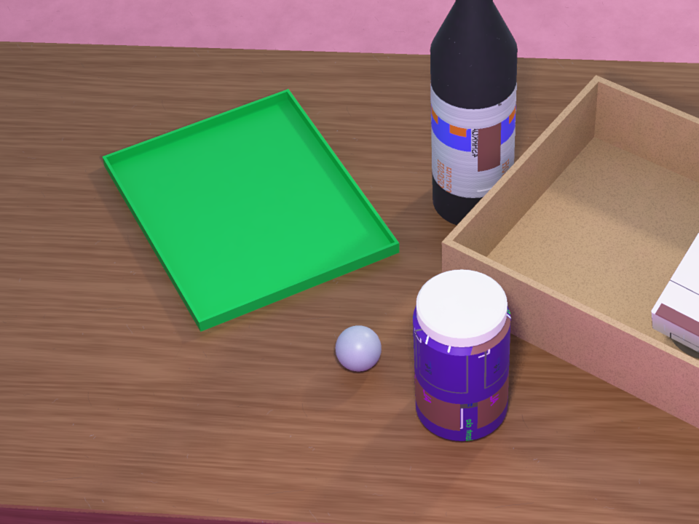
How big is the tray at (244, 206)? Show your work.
True span ≈ 20.4 cm
Edge pixels: (150, 244), (344, 167)
Span in the image = √((344 - 150)² + (244 - 167)²) = 209 px
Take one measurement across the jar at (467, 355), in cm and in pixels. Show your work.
True span ≈ 7.6 cm
Edge pixels: (414, 355), (509, 355)
Span in the image = 509 - 414 = 95 px
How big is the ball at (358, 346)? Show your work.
True span ≈ 3.9 cm
Edge pixels: (358, 325), (358, 370)
Span in the image = 370 - 325 = 45 px
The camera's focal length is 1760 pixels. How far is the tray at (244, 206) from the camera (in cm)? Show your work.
Depth = focal length · true span / span in the image = 1760 · 20.4 / 209 = 171.8 cm
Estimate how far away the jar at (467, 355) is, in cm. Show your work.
Depth = focal length · true span / span in the image = 1760 · 7.6 / 95 = 140.8 cm
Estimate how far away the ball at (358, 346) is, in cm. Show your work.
Depth = focal length · true span / span in the image = 1760 · 3.9 / 45 = 152.5 cm
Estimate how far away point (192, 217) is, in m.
1.664
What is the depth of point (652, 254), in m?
1.606
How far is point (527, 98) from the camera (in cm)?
175.9
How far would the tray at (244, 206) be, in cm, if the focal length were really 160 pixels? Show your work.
Depth = focal length · true span / span in the image = 160 · 20.4 / 209 = 15.6 cm
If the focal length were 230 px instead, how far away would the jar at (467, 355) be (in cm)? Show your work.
Depth = focal length · true span / span in the image = 230 · 7.6 / 95 = 18.4 cm
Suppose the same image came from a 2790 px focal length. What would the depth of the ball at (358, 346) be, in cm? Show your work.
Depth = focal length · true span / span in the image = 2790 · 3.9 / 45 = 241.8 cm
